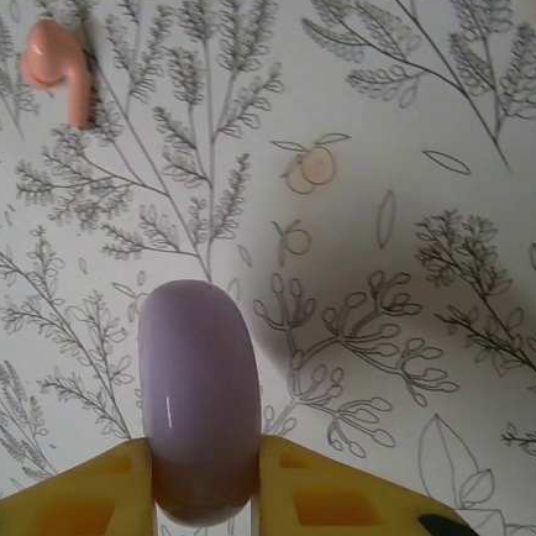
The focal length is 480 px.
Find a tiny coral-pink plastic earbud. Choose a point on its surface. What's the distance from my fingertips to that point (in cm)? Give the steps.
Where the fingertips would meet: at (203, 463), depth ~ 9.3 cm
Tiny coral-pink plastic earbud: at (52, 58), depth ~ 14.1 cm
Forward = object depth - fingertip depth = 14.1 - 9.3 = 4.8 cm
Right of the fingertips ~ -4.4 cm
Down from the fingertips ~ -10.1 cm
Distance = sqrt(forward**2 + right**2 + down**2) = sqrt(4.8**2 + (-4.4)**2 + (-10.1)**2) = 12.0 cm
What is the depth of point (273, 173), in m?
0.130
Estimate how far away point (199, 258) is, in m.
0.145
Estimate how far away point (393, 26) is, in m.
0.110
